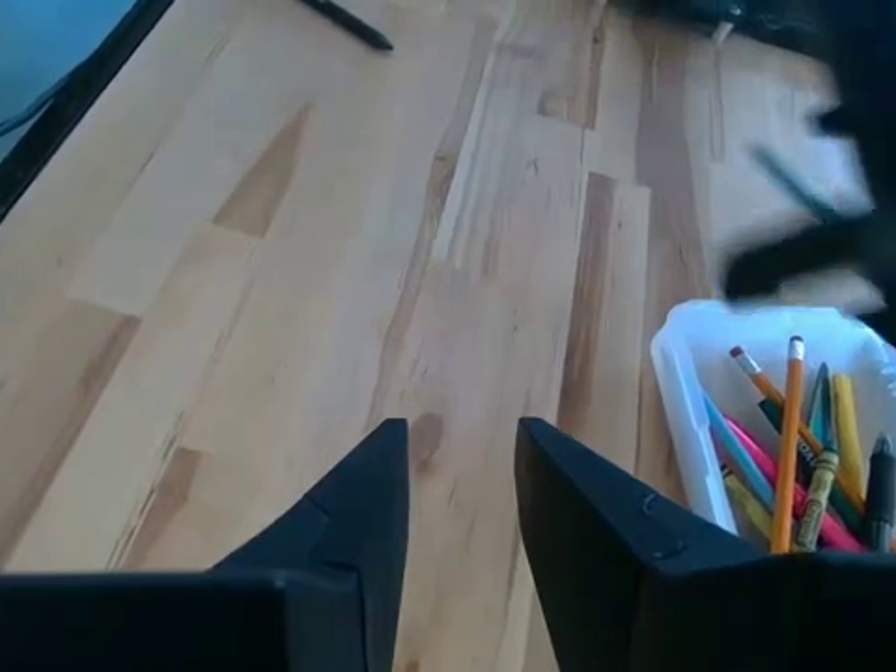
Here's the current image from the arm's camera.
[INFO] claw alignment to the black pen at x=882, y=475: Right 0.232 m, down 0.117 m
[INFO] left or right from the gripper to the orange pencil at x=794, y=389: Right
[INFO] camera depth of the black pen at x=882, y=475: 0.305 m
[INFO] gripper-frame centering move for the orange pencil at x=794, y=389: Right 0.194 m, down 0.081 m
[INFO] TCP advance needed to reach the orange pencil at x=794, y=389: 0.191 m
